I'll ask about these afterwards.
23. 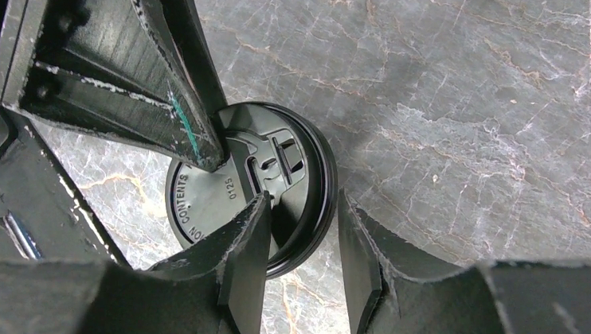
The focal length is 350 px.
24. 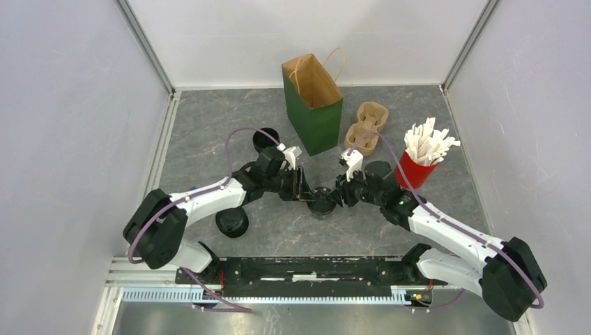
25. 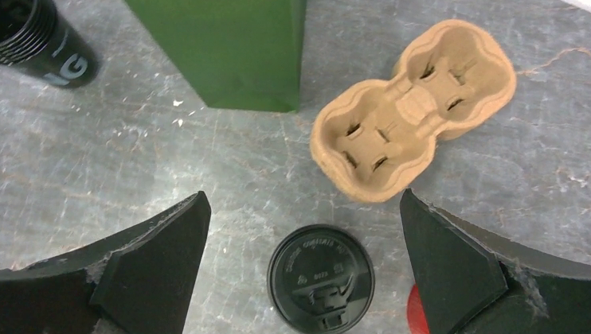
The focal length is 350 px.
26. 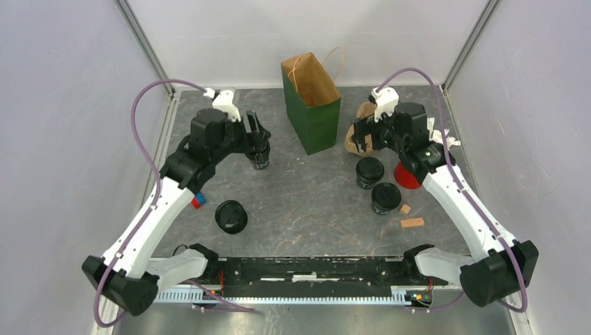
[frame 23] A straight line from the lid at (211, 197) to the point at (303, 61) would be 15.1 cm long.
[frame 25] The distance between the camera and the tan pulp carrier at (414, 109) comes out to 32.4 cm.
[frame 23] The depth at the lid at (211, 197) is 17.4 cm.
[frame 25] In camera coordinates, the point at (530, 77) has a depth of 41.6 cm.
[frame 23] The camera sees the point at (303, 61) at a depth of 27.6 cm.
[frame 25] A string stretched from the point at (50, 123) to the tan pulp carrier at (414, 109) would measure 41.5 cm.
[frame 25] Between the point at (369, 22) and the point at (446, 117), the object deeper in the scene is the point at (369, 22).
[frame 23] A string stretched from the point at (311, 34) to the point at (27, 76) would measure 20.3 cm.
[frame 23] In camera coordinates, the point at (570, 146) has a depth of 21.5 cm.
